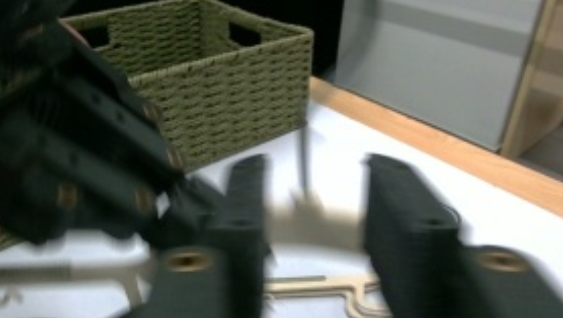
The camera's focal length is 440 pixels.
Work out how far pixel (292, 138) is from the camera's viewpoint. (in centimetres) 54.4 cm
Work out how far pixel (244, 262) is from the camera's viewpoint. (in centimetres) 8.0 cm
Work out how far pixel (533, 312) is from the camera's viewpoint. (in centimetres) 6.1 cm
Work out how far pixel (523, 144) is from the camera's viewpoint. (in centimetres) 161.3 cm
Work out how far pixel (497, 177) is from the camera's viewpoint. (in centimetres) 50.7 cm
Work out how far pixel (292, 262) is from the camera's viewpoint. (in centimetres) 36.6 cm
